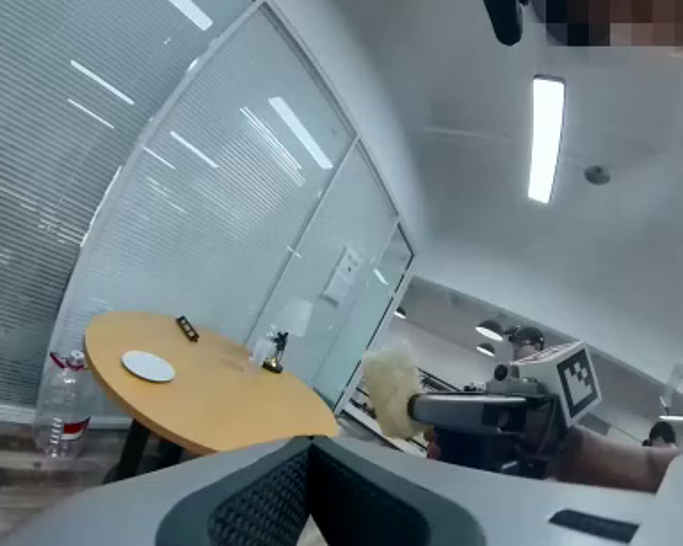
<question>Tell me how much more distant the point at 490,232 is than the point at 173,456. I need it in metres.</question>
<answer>2.25</answer>
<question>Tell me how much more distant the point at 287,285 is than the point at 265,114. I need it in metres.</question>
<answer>0.49</answer>
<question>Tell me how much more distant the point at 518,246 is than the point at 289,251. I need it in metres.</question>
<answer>1.31</answer>
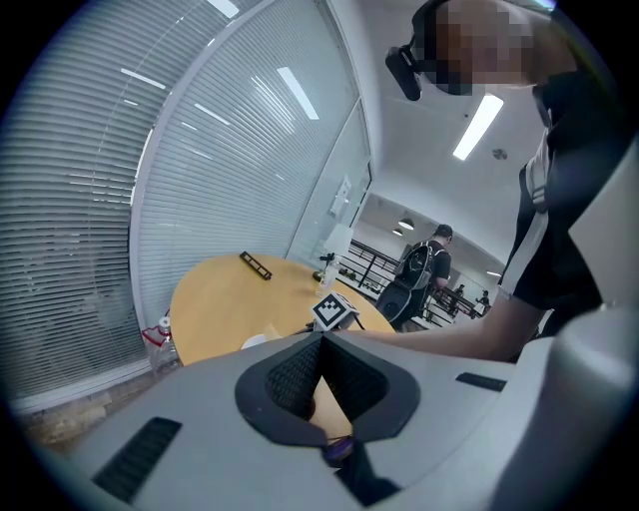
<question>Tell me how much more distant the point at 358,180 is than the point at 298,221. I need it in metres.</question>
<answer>0.87</answer>
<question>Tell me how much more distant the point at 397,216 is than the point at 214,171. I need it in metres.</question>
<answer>3.51</answer>
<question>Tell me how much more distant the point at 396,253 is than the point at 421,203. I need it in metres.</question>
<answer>1.57</answer>
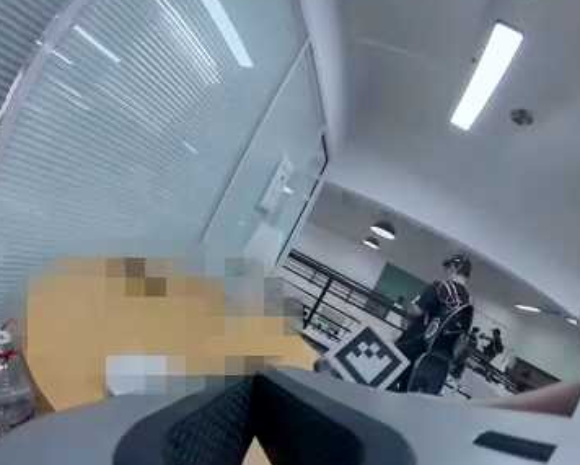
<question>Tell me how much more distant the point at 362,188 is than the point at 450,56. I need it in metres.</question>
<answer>1.46</answer>
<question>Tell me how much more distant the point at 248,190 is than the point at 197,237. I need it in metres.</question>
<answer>0.32</answer>
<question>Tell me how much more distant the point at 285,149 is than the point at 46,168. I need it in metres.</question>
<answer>1.43</answer>
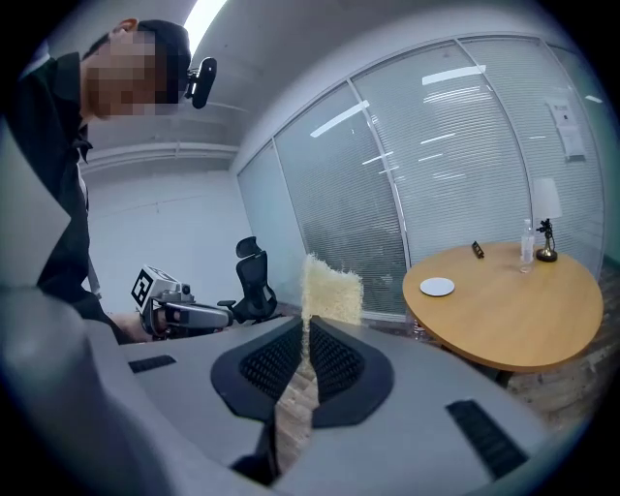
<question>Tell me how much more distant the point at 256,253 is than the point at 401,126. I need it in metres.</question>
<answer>0.66</answer>
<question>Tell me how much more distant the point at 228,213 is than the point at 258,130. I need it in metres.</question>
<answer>0.62</answer>
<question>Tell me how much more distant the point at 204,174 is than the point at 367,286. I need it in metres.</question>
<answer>0.62</answer>
